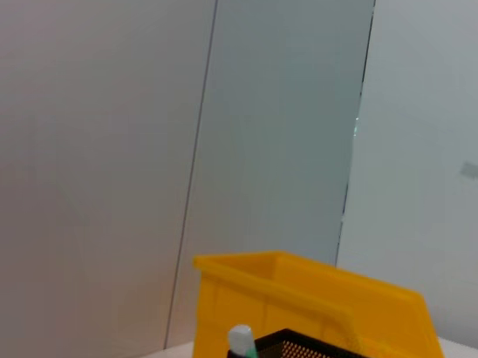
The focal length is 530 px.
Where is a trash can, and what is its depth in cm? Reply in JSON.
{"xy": [305, 304], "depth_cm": 44.8}
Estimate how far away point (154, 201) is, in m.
0.558
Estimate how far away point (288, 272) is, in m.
0.612
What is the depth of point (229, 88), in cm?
63.7
